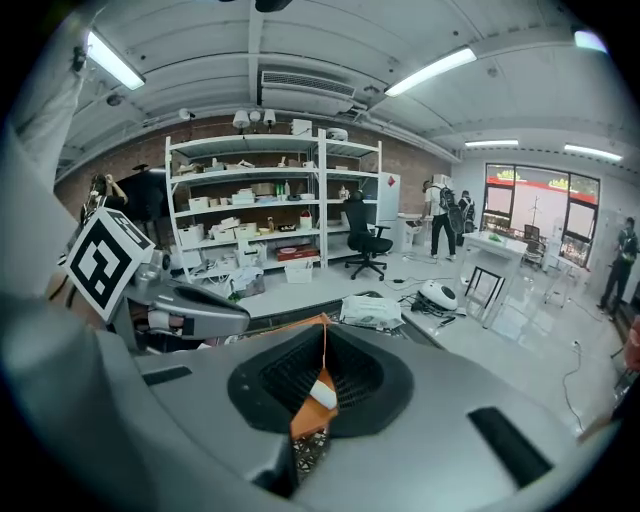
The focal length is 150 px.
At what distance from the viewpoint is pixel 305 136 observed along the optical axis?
174.7 centimetres

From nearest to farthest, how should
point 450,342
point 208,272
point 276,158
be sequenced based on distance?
point 450,342 → point 208,272 → point 276,158

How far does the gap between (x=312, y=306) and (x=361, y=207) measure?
2024 millimetres

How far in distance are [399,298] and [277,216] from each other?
2.249m

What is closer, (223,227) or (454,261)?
(223,227)

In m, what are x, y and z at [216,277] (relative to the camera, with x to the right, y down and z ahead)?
(-1.662, 0.409, 2.006)

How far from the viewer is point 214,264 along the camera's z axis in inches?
77.65

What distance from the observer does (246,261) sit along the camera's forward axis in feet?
6.218

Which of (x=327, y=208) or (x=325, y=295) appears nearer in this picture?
(x=325, y=295)

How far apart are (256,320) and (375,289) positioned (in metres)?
1.619

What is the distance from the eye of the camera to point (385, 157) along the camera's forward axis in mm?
2978

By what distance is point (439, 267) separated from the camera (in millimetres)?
2279

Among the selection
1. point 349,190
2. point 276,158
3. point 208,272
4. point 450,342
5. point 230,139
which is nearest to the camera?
point 450,342

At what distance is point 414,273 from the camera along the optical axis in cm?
215.7

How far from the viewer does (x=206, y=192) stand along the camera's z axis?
1.979 m

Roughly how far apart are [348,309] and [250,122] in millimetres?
2448

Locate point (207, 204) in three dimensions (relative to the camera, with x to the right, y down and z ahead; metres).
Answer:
(-1.601, -0.635, 1.706)

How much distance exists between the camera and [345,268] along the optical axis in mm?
2424

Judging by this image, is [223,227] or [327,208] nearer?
[223,227]

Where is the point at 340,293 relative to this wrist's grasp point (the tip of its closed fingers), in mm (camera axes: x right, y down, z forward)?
(199, 465, 1677)

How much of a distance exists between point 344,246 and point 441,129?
3719 millimetres

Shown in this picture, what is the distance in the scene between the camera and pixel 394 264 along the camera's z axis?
8.175 ft

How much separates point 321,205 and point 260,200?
0.844m

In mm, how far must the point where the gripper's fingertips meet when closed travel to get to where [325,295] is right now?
1721

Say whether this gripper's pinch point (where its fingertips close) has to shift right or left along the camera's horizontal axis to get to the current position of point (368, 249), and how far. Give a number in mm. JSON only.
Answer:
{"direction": "right", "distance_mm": 600}

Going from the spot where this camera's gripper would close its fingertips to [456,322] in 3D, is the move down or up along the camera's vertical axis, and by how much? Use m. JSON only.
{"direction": "down", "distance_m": 0.663}

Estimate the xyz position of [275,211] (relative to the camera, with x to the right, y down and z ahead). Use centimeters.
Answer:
(-85.2, -68.4, 249.1)
